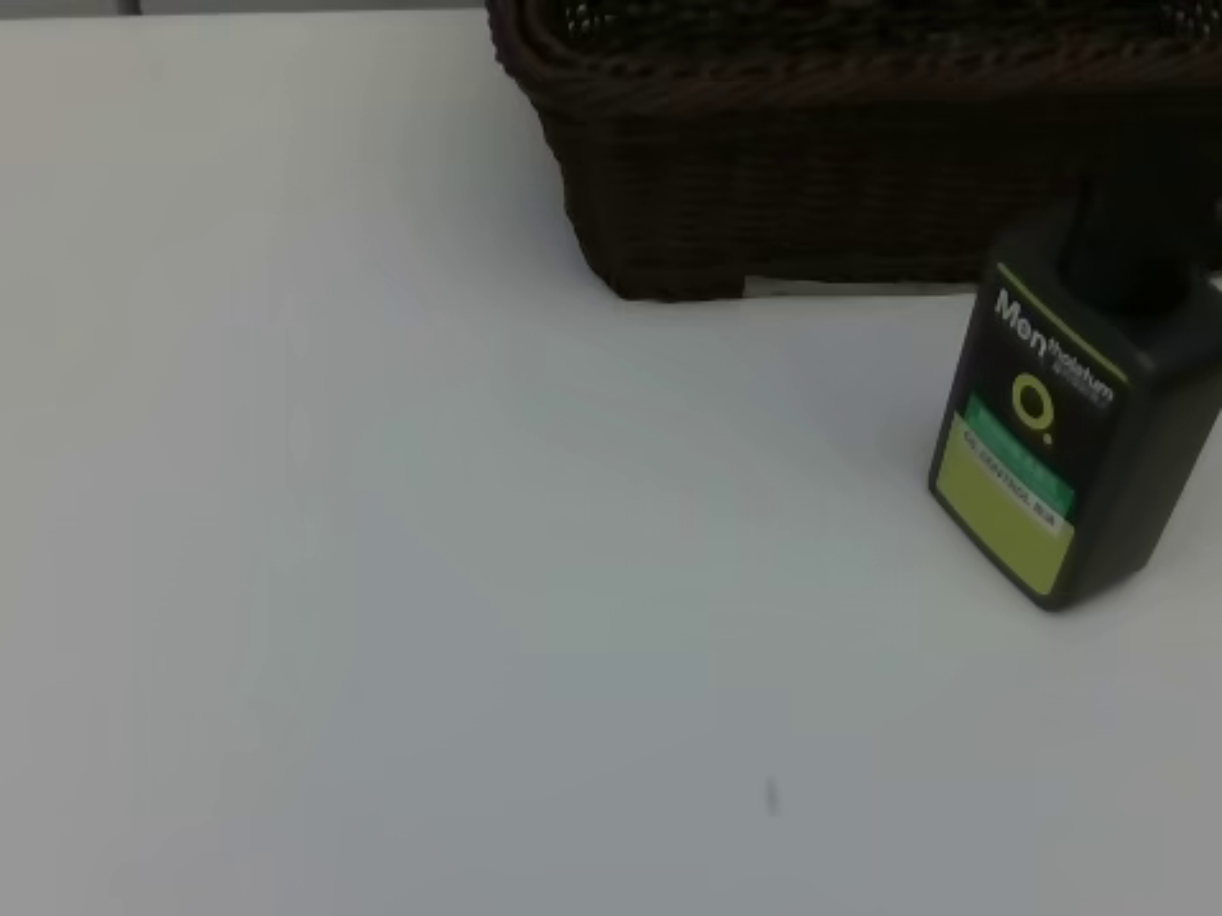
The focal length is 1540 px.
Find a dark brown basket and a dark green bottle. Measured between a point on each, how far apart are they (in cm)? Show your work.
Dark brown basket: at (853, 179), depth ≈ 47.5 cm
Dark green bottle: at (1082, 422), depth ≈ 38.3 cm
Gap in the image plane ≈ 9.4 cm
Depth gap = 47.5 − 38.3 = 9.2 cm
Straight-line distance = √(gap in the image plane² + depth gap²) = √(9.4² + 9.2²) = 13.2 cm
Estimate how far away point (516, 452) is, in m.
0.480
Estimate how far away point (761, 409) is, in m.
0.492
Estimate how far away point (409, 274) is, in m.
0.533
